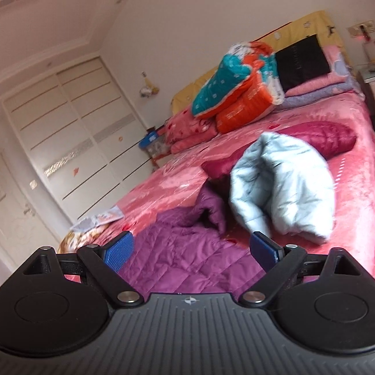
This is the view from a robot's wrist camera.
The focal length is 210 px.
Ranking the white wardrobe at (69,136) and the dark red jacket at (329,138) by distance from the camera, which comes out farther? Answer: The white wardrobe.
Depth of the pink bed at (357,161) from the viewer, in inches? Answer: The depth is 17.5 inches.
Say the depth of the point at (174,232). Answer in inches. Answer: 20.8 inches, roughly.
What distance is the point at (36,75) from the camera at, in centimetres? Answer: The depth is 204.5 centimetres.
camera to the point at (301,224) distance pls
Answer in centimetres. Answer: 30.9 centimetres or so.
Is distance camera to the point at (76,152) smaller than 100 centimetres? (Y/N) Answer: N
